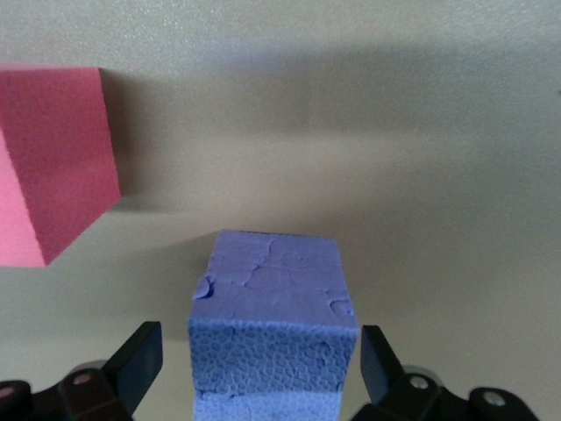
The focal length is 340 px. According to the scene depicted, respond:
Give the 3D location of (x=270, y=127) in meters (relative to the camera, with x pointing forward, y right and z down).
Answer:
(0.149, -0.006, -0.038)

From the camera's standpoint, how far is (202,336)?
0.394ft

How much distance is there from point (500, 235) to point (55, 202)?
198mm

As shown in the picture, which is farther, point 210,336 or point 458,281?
point 458,281

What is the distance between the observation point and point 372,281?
184 millimetres

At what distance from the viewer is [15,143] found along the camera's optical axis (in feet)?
0.316

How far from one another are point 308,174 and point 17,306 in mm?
181

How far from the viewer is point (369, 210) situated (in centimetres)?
16.6

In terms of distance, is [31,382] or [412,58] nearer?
[412,58]

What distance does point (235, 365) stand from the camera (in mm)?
126

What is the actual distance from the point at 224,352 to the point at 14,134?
0.313 feet

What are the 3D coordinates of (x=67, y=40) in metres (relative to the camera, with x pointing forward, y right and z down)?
(0.135, -0.087, -0.069)

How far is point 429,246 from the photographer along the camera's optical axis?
0.574ft

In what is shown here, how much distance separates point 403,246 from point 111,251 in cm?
15.1

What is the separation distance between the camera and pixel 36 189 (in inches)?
4.14

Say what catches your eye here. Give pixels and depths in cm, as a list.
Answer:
- red block (53,162): 11.2 cm
- loose purple block (273,307): 12.5 cm

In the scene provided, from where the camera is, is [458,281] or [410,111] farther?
[458,281]

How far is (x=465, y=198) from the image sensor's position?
16.3 centimetres
